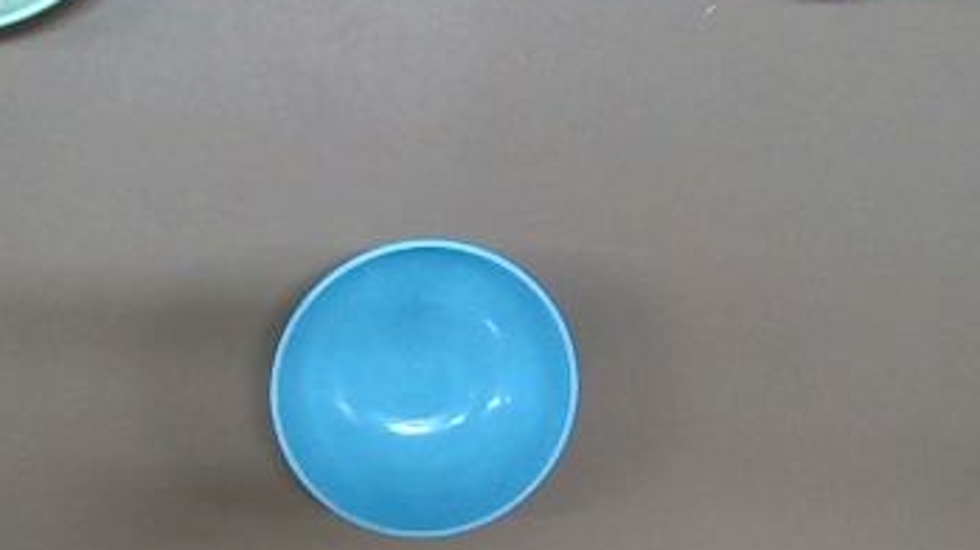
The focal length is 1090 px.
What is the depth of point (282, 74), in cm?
48.4
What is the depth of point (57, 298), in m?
0.50
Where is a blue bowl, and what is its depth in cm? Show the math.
Location: (422, 383)
Edges: (270, 388), (577, 388)
Apparent size = 577 - 270 = 307 px
True size: about 13.7 cm
Distance from the camera = focal length * true size / apparent size = 1090 * 13.7 / 307 = 48.6 cm
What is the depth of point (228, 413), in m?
0.52
